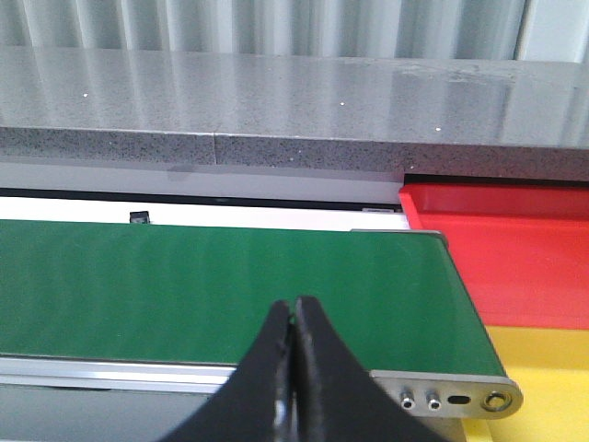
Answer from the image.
Operator: Which way and how far, horizontally and vertically, to line the fingers up with the yellow tray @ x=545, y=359?
Robot: right: 7.1 inches, down: 5.8 inches
